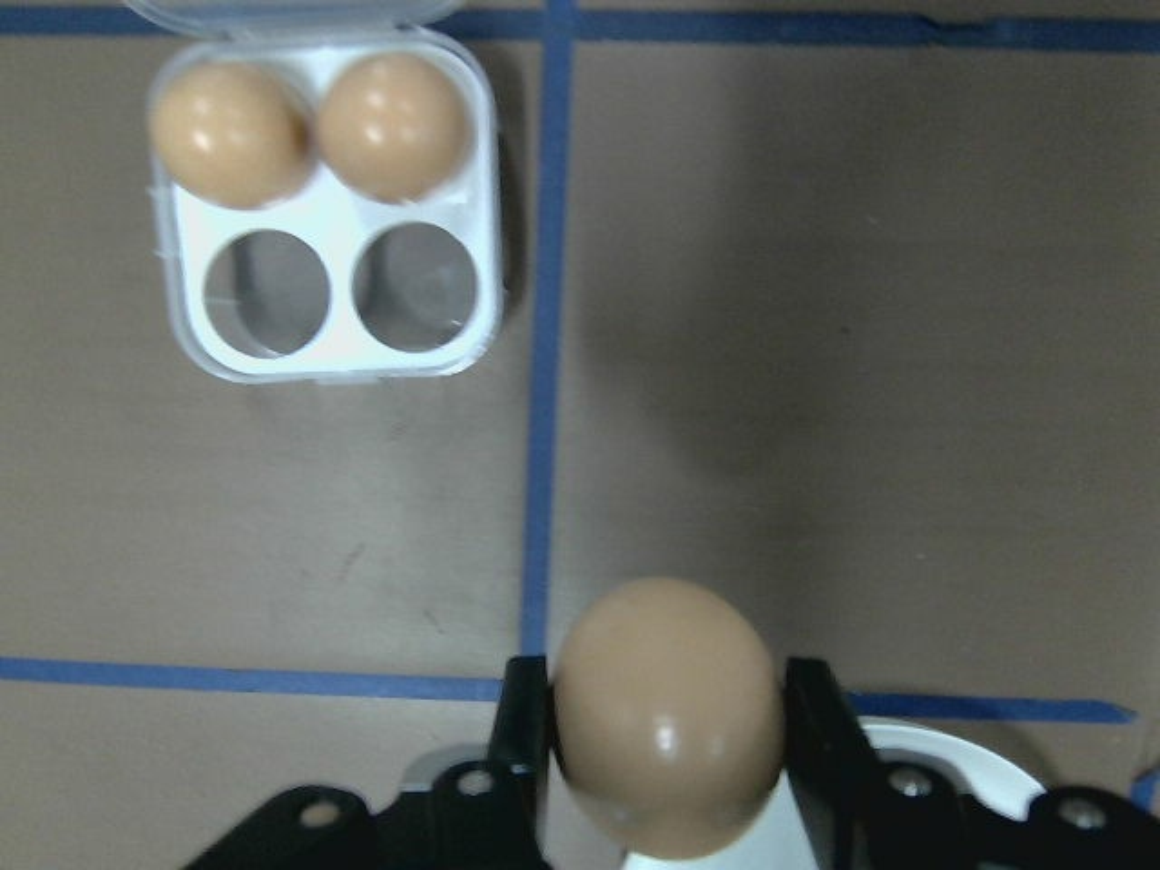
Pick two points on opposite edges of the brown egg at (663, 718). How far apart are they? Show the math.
Physical size ≈ 3.7 cm
Opposite edges: (557, 718), (782, 718)
Apparent size = 782 - 557 = 225 px
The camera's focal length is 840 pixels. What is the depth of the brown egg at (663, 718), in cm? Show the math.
Depth = focal length * physical size / apparent size = 840 * 3.7 / 225 = 13.8 cm
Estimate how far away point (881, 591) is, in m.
0.305
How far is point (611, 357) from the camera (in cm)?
29.0
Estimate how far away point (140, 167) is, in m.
0.280
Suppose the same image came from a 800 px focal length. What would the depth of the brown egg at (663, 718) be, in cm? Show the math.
Depth = focal length * physical size / apparent size = 800 * 3.7 / 225 = 13.2 cm
